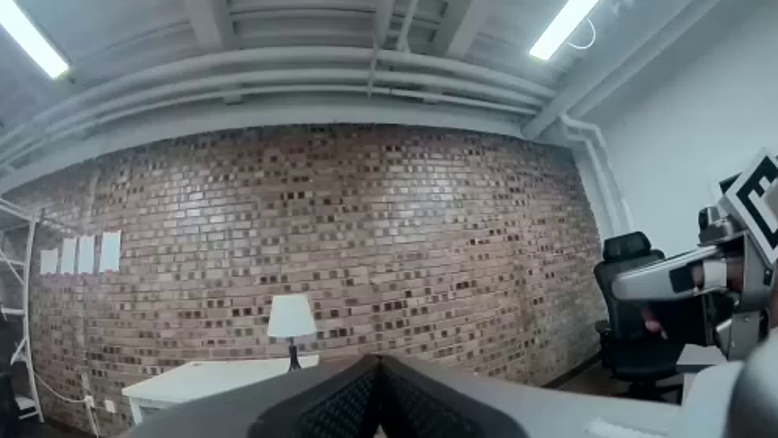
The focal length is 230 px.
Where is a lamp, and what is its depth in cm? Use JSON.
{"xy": [291, 316], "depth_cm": 92.0}
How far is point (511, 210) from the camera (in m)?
1.87
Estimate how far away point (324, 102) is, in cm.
175.4
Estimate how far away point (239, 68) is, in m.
1.37
